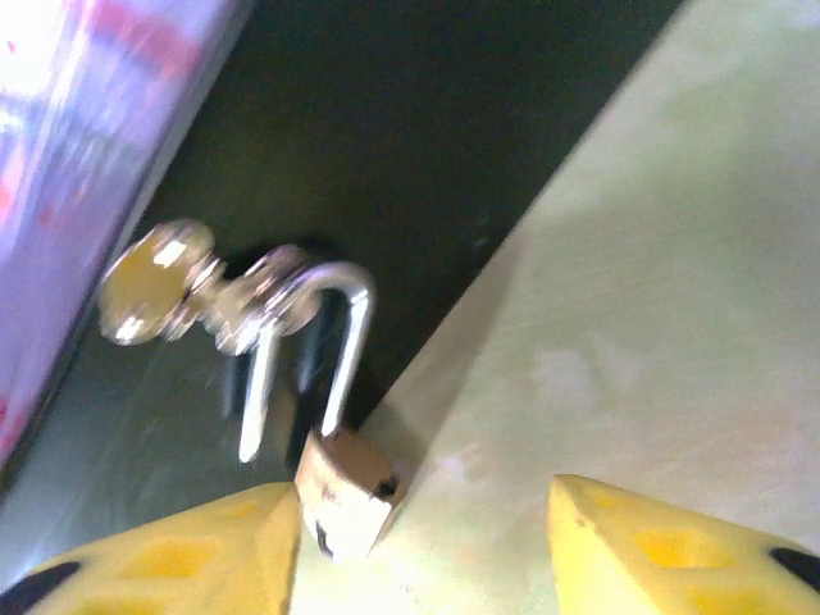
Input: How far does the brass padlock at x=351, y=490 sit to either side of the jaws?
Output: 17 millimetres to the left
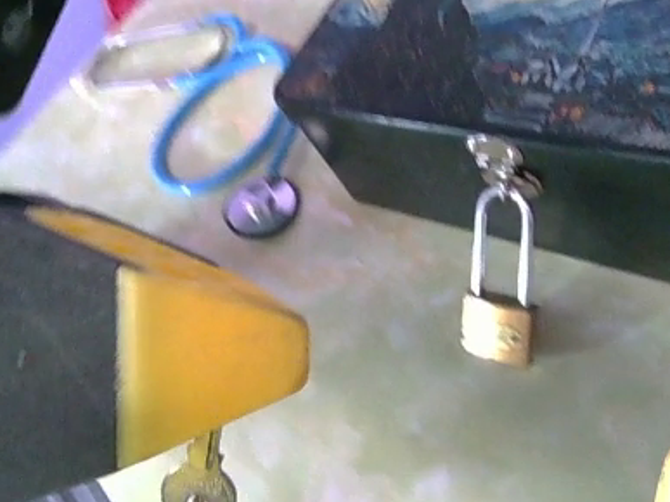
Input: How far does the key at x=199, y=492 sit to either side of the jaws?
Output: 23 millimetres to the left
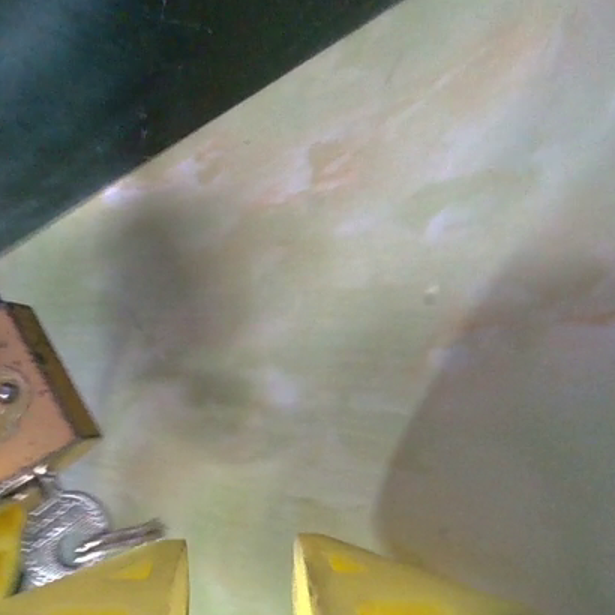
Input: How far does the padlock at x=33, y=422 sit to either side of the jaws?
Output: 32 millimetres to the left
